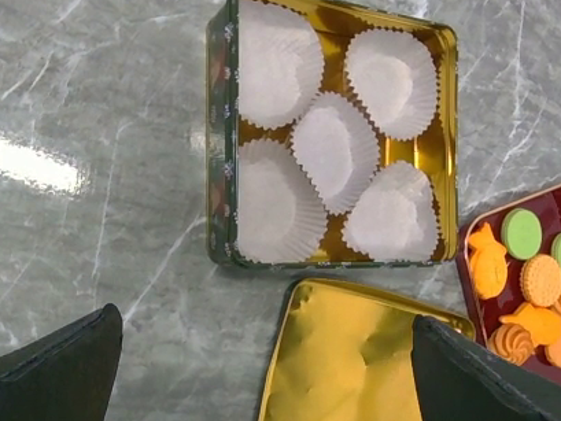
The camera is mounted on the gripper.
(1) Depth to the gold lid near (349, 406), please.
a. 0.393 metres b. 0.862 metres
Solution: a
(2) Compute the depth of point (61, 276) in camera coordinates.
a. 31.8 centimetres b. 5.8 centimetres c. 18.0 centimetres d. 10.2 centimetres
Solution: a
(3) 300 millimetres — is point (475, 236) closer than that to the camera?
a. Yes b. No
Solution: b
